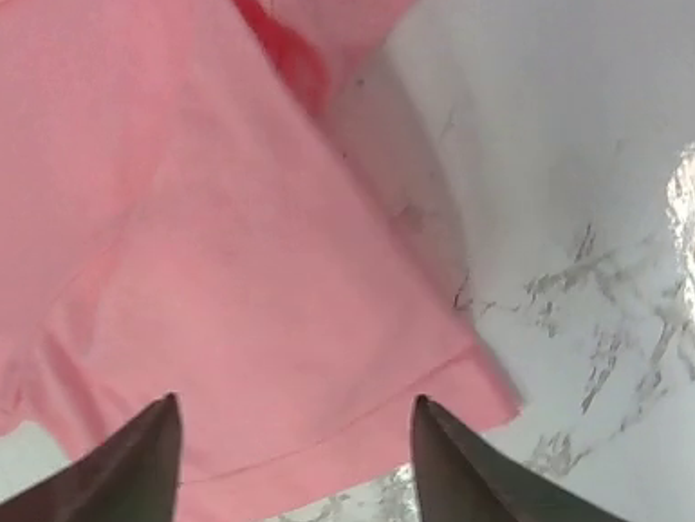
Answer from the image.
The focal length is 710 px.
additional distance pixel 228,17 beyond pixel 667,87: 1.3 inches
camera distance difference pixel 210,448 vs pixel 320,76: 1.7 inches
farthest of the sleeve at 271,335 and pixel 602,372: The sleeve at 271,335
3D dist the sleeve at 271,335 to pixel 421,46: 4.0 inches
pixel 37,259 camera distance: 10.2 inches
